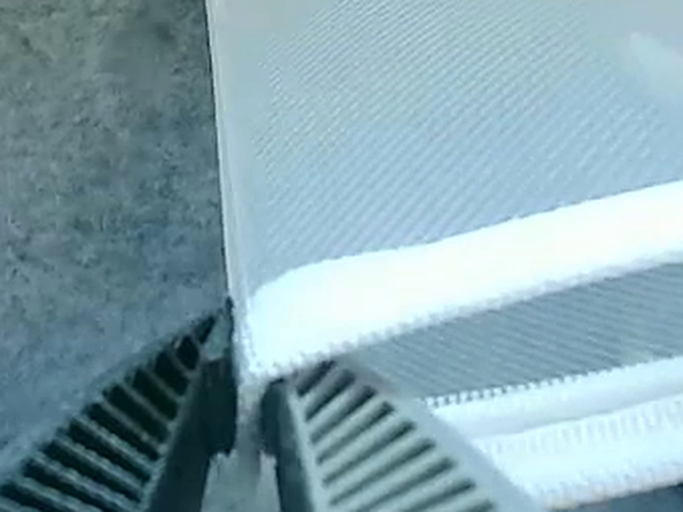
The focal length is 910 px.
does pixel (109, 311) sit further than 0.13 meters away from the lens Yes.
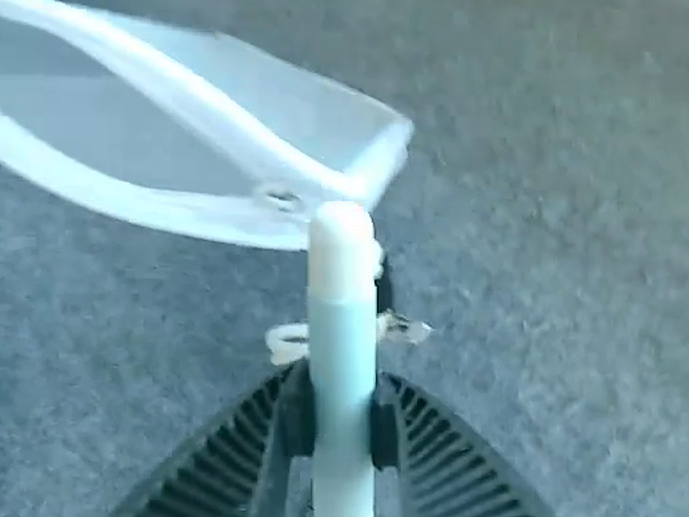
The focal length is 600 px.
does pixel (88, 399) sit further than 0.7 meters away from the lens No.
